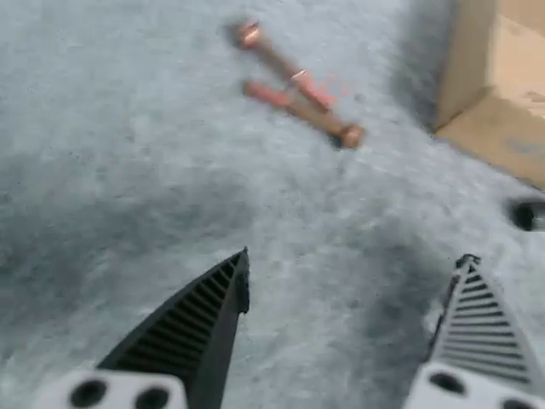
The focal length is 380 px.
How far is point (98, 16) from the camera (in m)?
0.22
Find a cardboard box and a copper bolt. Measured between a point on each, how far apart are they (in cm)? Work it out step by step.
Cardboard box: at (490, 104), depth ≈ 21.0 cm
Copper bolt: at (351, 134), depth ≈ 21.9 cm
Offset across the image ≈ 7.6 cm
Depth offset = 21.9 - 21.0 = 0.9 cm
Straight-line distance = √(offset across the image² + depth offset²) = √(7.6² + 0.9²) = 7.7 cm
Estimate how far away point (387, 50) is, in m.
0.27
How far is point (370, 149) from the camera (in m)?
0.24
